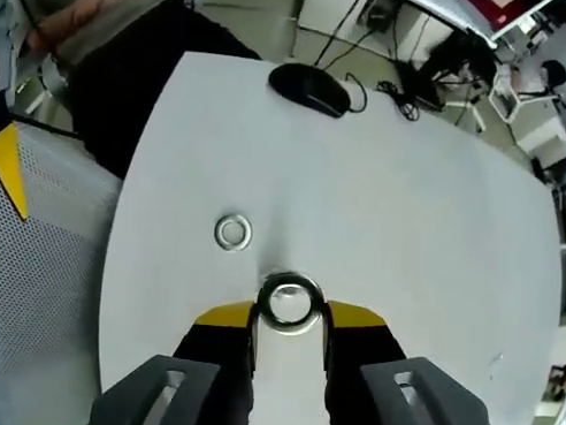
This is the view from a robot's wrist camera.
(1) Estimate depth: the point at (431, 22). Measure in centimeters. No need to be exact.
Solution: It's about 110 cm away.
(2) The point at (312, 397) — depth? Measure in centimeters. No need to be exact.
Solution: 20 cm, roughly.
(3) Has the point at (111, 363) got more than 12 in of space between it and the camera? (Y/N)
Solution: N
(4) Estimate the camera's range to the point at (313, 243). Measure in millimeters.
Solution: About 247 mm from the camera.
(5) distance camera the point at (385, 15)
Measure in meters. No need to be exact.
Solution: Around 1.60 m.
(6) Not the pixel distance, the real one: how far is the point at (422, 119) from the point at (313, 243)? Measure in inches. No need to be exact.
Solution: About 12 in, straight-line.
